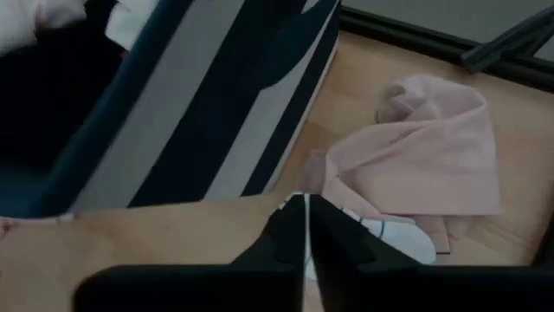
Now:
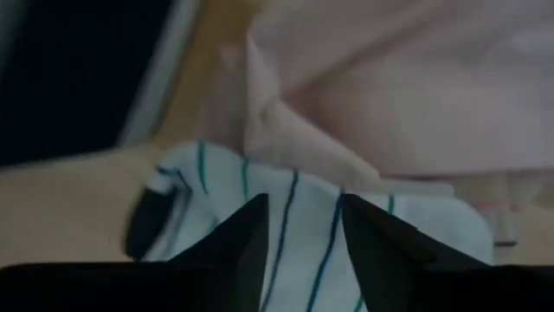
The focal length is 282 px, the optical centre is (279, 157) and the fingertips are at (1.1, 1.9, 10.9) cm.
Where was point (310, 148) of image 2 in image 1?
[348, 199]
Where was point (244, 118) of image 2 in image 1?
[321, 183]
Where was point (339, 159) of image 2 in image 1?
[361, 204]
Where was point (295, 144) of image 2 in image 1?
[341, 197]
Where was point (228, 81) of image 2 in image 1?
[314, 167]
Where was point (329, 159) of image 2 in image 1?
[356, 204]
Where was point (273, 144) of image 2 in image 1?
[332, 195]
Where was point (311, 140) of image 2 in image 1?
[348, 195]
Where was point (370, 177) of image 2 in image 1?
[375, 212]
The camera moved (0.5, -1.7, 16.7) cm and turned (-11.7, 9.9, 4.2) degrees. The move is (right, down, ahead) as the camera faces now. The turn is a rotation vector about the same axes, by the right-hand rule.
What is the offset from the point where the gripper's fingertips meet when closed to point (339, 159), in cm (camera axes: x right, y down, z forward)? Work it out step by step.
Same point in image 1: (361, 204)
Lens distortion: small
Corrected for the turn = (361, 204) rotated by (11.7, -9.9, -4.2) degrees = (310, 141)
Parallax in x = 310 − 339 = -29 px
Pixels from centre = 310 − 279 = 31 px
Depth = (focal length × move right − pixels from centre × move ahead) / parallax = (282 × 0.5 − 31 × 16.7) / (-29) = (141 − 517.7) / (-29) = -376.7 / (-29) = 13.0 cm
Right of the camera = (x − centre x) × depth / focal length = (339 − 279) × 13.0 / 282 = 2.8 cm
Down from the camera = (y − centre y) × depth / focal length = (159 − 157) × 13.0 / 282 = 0.1 cm
From the fingertips = (right, down, depth) − fingertips = (2.8, 0.1, 13.0) − (1.1, 1.9, 10.9) = (1.7, -1.8, 2.1) cm
Would the fingertips close on that exact spot? no
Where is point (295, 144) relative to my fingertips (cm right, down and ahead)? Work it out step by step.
Same point in image 1: (341, 197)
Lens distortion: small
Corrected for the turn = (341, 197) rotated by (11.7, -9.9, -4.2) degrees = (292, 136)
Parallax in y = 136 − 144 = -8 px, too small to triangulate
Estimated depth ≈ 13.1 cm
Right of the camera = (x − centre x) × depth / focal length = (295 − 279) × 13.1 / 282 = 0.7 cm
Down from the camera = (y − centre y) × depth / focal length = (144 − 157) × 13.1 / 282 = -0.6 cm
From the fingertips = (right, down, depth) − fingertips = (0.7, -0.6, 13.1) − (1.1, 1.9, 10.9) = (-0.4, -2.5, 2.2) cm
Would the fingertips close on that exact spot? no
